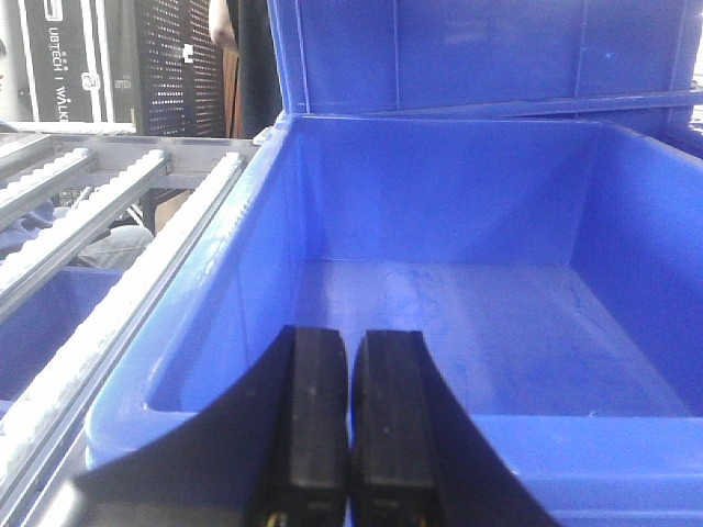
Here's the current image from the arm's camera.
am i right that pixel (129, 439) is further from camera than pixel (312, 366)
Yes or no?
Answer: Yes
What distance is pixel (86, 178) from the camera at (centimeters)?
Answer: Around 104.7 cm.
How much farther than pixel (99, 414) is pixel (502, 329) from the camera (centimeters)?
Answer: About 34.6 cm further away.
